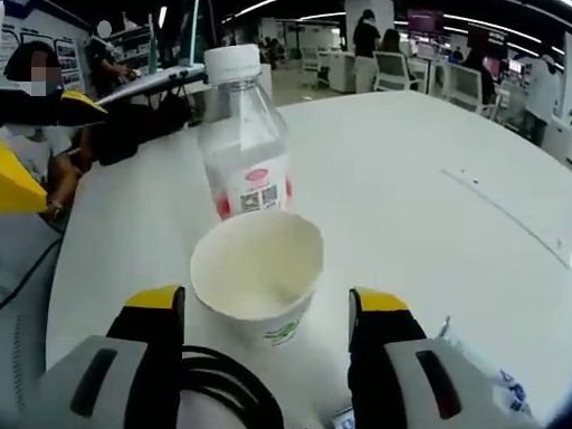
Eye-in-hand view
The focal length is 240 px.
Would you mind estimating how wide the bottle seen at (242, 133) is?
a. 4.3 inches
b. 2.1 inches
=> b.
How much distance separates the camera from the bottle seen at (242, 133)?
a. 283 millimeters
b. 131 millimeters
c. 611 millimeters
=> b.
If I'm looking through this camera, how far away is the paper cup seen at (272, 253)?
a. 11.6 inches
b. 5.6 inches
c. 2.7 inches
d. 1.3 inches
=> b.
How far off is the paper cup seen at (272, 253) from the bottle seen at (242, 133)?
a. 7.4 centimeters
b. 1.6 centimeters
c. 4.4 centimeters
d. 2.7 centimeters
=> a.
